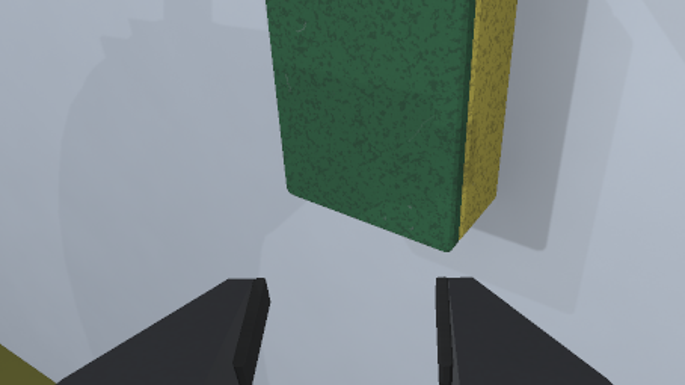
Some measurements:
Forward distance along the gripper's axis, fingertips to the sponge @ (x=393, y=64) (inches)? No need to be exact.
4 inches
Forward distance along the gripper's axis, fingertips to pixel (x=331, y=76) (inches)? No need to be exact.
4 inches
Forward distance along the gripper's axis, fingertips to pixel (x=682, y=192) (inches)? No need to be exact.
3 inches
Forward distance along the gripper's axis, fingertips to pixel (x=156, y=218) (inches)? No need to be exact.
8 inches
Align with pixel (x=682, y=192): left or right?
right
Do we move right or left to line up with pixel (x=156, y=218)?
left
